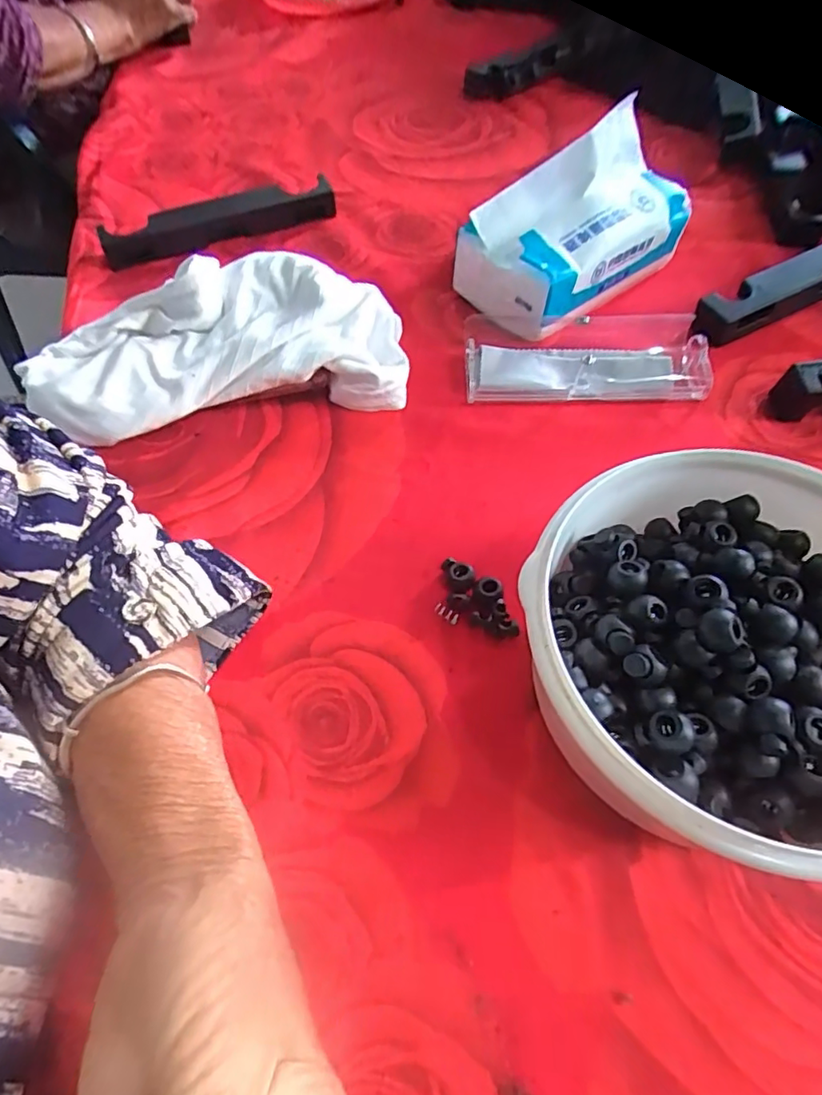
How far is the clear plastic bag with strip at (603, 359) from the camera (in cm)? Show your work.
Edges: (464, 359), (709, 357)
Real size ~ 16.6 cm
Apparent size = sqrt((709 - 464)**2 + (359 - 357)**2) = 245 px
Focal length ~ 560 px
Distance = focal length * real size / apparent size = 560 * 16.6 / 245 = 37.9 cm
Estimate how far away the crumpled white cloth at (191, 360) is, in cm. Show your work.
Edges: (17, 367), (400, 319)
Real size ~ 25.3 cm
Apparent size = sqrt((400 - 17)**2 + (367 - 319)**2) = 386 px
Distance = focal length * real size / apparent size = 560 * 25.3 / 386 = 36.7 cm
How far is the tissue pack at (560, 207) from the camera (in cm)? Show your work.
Edges: (474, 308), (657, 174)
Real size ~ 16.6 cm
Apparent size = sqrt((657 - 474)**2 + (308 - 174)**2) = 227 px
Distance = focal length * real size / apparent size = 560 * 16.6 / 227 = 41.0 cm
